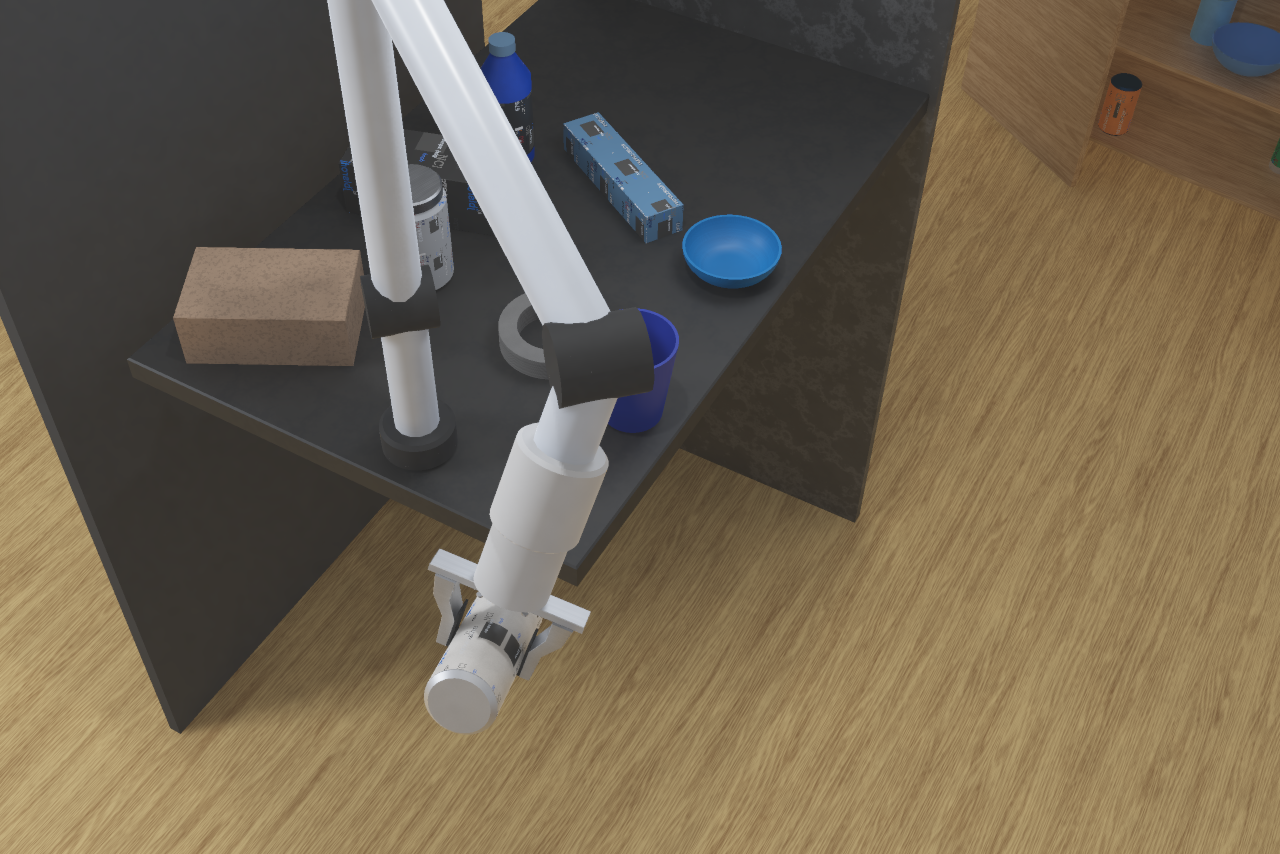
Q1. From the camera, how far is the bowl at [731, 250] (m)? Answer in JSON.
A1. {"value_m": 1.66}

Q2. Which is closer to where the photo was taken from, the box at [623, 177] or the can at [479, 667]? Answer in JSON.
A2. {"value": "can"}

Q3. Depth order question: does the surface at [522, 604] come after the surface at [392, 410] going away from the camera? Answer in JSON.
A3. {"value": false}

Q4. Now find how far the surface at [522, 604] is from the bowl at [731, 250]. Give it in m. Answer in JSON.
A4. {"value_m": 0.73}

